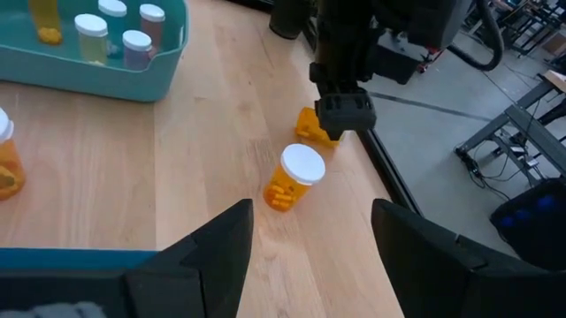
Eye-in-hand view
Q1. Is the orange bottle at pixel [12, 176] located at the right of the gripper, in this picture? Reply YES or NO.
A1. NO

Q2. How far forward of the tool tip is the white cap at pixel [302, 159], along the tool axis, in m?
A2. Approximately 0.161 m.

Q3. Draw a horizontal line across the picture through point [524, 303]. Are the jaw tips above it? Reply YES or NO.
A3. YES.

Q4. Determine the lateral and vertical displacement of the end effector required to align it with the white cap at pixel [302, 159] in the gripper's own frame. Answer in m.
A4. To line the gripper up with the white cap at pixel [302, 159] in its own frame, it should move 0.006 m right and 0.040 m down.

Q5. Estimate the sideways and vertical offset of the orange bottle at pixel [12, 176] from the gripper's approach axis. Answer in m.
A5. It's 0.209 m left and 0.028 m down in the gripper's frame.

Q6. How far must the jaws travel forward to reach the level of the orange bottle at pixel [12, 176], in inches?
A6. Still 3.7 in.

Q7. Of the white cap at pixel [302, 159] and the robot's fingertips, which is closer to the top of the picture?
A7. The white cap at pixel [302, 159] is closer to the top edge than the robot's fingertips.

